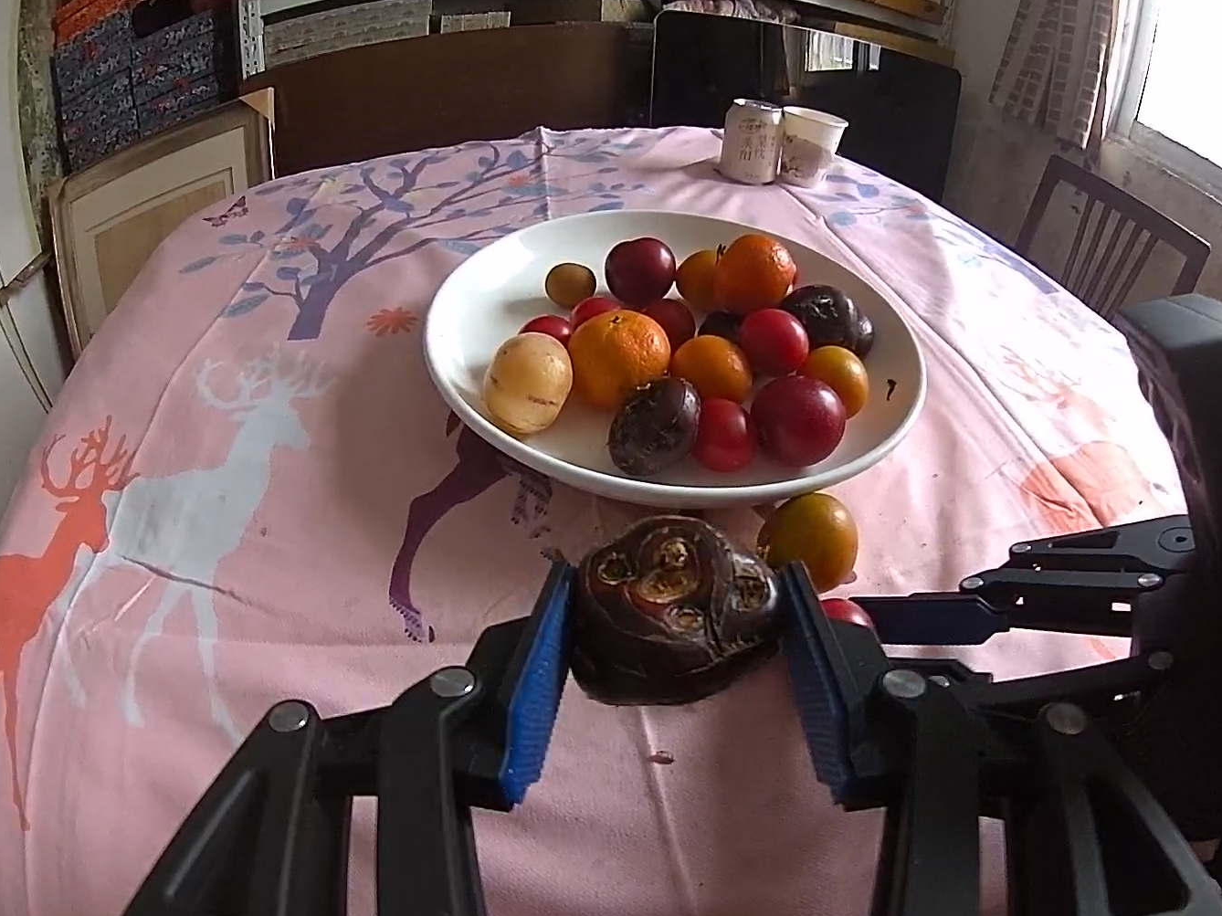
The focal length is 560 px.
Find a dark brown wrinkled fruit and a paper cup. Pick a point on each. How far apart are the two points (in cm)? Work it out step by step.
Dark brown wrinkled fruit: pixel (677, 623), depth: about 10.0 cm
Paper cup: pixel (811, 142), depth: about 54.4 cm
Offset in the image plane: about 38.8 cm
Depth offset = 54.4 - 10.0 = 44.4 cm
Straight-line distance = sqrt(offset in the image plane^2 + depth offset^2) = sqrt(38.8^2 + 44.4^2) = 59.0 cm
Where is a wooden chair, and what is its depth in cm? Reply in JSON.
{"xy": [1108, 248], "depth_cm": 74.0}
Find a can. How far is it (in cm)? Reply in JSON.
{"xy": [751, 142], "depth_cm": 54.1}
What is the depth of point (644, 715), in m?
0.164
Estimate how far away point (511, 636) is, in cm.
9.2
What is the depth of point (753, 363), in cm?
25.1
